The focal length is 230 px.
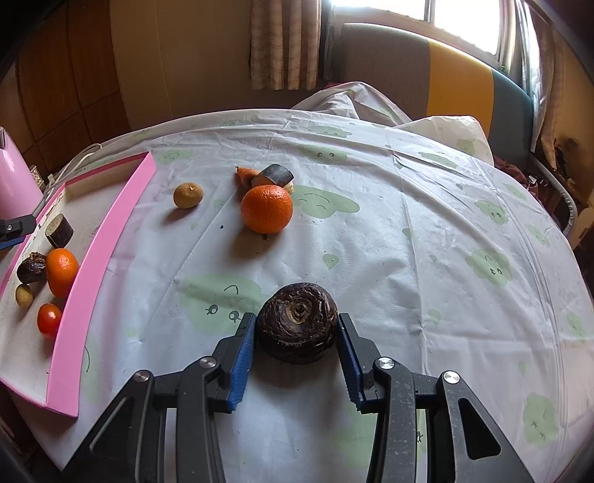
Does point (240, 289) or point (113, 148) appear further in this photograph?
point (113, 148)

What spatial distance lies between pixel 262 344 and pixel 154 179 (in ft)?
0.830

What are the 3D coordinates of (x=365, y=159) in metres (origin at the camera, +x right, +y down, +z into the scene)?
(0.088, -0.125, 0.256)

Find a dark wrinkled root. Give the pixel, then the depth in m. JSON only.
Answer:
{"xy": [297, 327], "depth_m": 0.107}

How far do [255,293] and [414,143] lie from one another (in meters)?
0.364

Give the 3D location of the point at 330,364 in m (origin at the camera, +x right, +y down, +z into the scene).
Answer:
(0.019, 0.056, 0.112)

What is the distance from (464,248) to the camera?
17.0 cm

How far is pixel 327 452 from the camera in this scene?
0.080 meters

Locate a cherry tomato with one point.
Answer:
(49, 317)

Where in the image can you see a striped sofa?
[445,81]

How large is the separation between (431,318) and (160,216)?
0.243 m

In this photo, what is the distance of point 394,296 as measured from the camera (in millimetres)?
140

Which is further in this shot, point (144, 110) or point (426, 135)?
point (144, 110)

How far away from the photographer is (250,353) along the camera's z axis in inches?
3.95

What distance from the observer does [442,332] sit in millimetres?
121

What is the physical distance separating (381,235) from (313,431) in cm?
14.9

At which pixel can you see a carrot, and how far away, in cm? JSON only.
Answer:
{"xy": [246, 172], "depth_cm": 20.8}

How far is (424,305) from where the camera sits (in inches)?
5.29

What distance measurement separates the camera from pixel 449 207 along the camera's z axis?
206 mm

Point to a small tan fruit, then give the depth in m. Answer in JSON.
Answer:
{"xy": [188, 195], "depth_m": 0.187}

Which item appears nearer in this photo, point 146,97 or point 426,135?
point 426,135

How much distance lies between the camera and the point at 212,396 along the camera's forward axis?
0.063 metres
